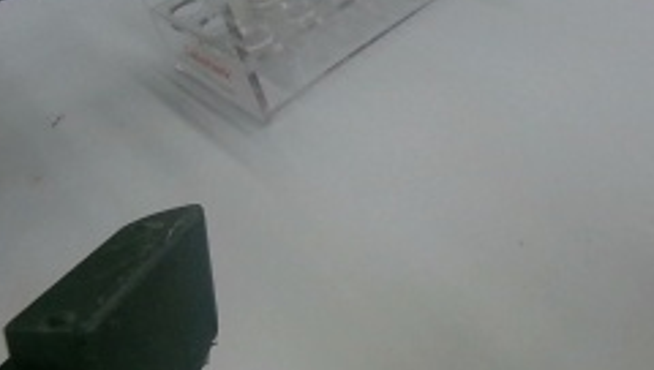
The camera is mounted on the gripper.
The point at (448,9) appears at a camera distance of 0.31 m.
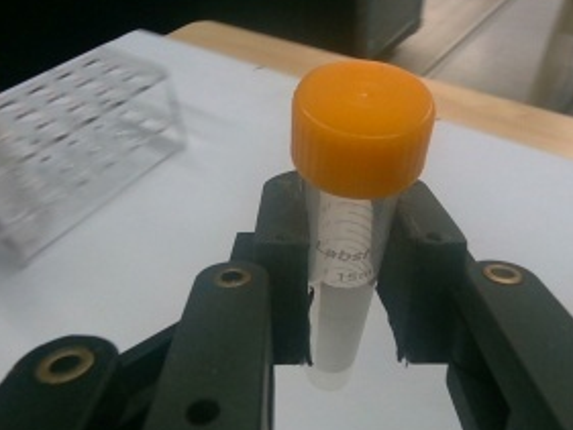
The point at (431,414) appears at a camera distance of 0.21 m.
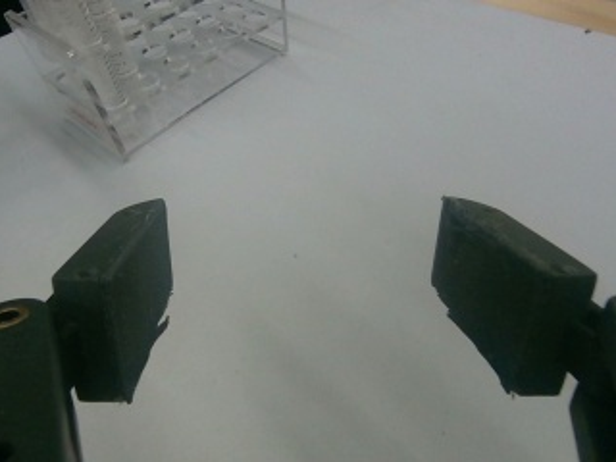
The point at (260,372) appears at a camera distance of 0.17 m.
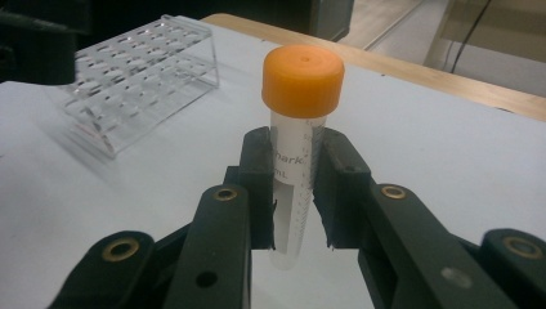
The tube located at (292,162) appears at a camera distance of 0.08 m.
